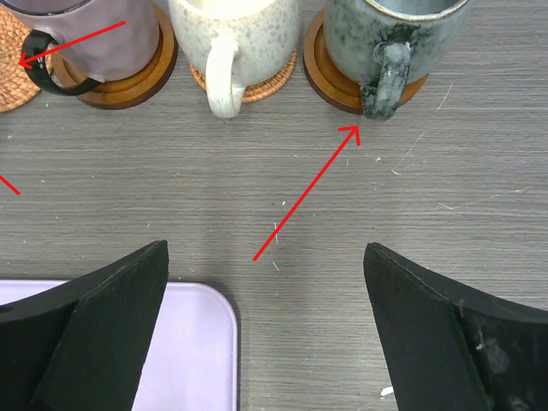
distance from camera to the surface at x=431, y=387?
About 8.7 cm.

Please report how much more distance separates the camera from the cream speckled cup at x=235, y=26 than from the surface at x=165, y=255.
The cream speckled cup at x=235, y=26 is 5.6 cm farther back.

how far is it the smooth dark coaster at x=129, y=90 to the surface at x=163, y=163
Best guess: 7.0 cm.

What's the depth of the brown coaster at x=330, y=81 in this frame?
It's roughly 28.1 cm from the lens.

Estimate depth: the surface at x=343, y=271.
It's about 26.5 cm away.

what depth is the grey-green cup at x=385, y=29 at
It's roughly 20.3 cm from the lens.

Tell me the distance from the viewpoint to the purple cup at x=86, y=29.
Close to 22.1 cm.

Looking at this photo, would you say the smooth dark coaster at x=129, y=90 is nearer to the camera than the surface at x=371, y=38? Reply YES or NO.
NO.

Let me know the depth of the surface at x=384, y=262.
Its depth is about 12.3 cm.

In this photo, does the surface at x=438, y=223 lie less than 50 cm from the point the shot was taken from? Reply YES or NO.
YES.

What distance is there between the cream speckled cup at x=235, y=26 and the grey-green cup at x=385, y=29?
The distance is about 9.2 cm.

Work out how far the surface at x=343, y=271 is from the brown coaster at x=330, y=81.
Straight line: 15.7 cm.

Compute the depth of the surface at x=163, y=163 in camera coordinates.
28.6 cm from the camera.

